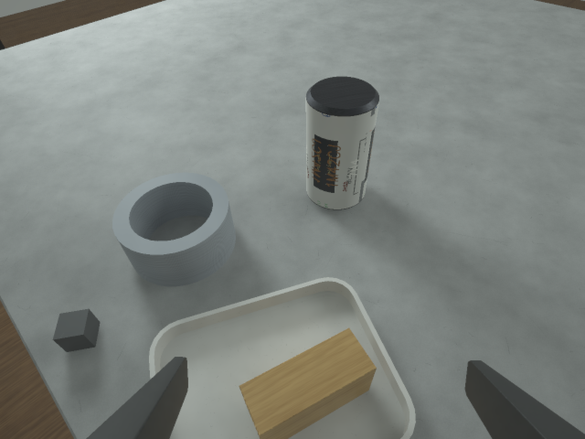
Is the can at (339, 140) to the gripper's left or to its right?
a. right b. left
a
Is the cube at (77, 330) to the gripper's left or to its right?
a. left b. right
a
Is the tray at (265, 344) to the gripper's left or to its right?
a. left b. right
a
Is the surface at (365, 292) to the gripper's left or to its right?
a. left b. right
b
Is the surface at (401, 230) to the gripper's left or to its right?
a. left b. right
b
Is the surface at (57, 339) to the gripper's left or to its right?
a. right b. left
b
